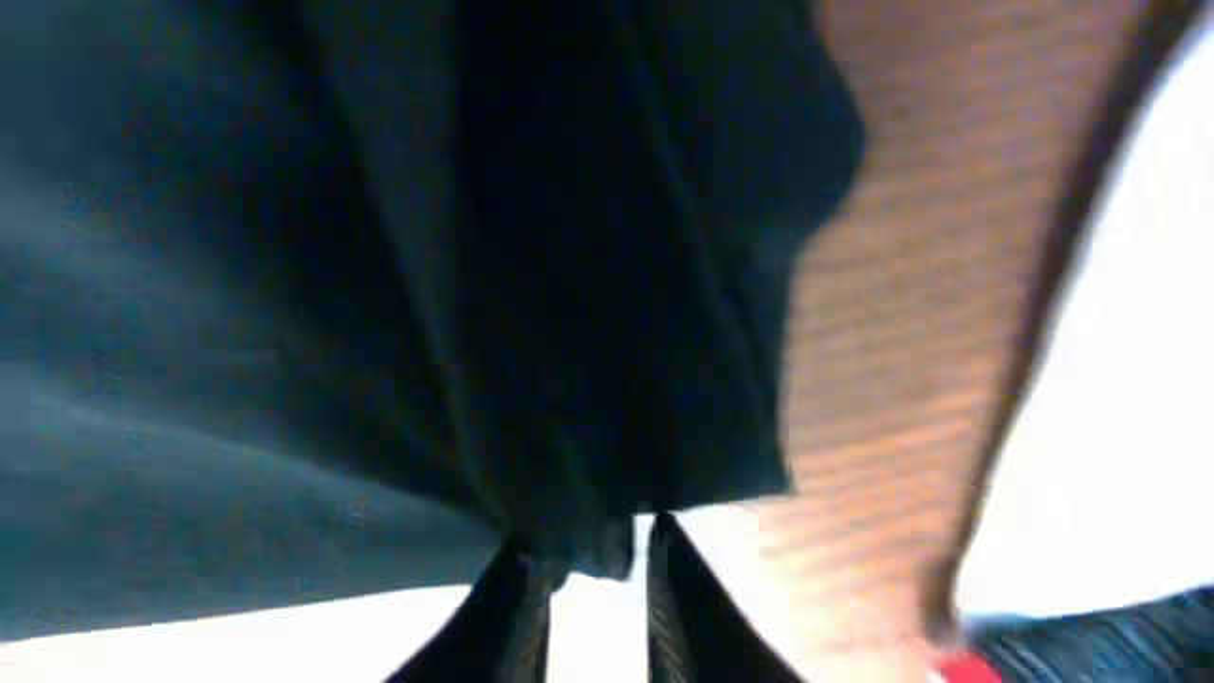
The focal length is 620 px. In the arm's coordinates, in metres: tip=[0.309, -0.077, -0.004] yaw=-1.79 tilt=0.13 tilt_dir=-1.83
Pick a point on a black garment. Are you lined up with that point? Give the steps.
Black garment: at (406, 228)
Going straight down, the gripper lands at: (593, 525)
Gap right in the image ≈ -0.024 m
Gap up in the image ≈ 0.051 m
Image right, in the arm's axes = (cos(yaw), sin(yaw)) = (cos(-1.79), sin(-1.79)) = (-0.217, -0.976)
Image up, in the arm's axes = (-sin(yaw), cos(yaw)) = (0.976, -0.217)
Move = gap right * image right + gap up * image up = -0.024 * (-0.217, -0.976) + 0.051 * (0.976, -0.217) = (0.055, 0.012) m
New position = tip + move = (0.309, -0.077) + (0.055, 0.012) = (0.364, -0.065) m
Distance to move = sqrt(0.055^2 + 0.012^2) = 0.056 m
Lined up (within 0.02 m)? 0.056 >= 0.02, so no
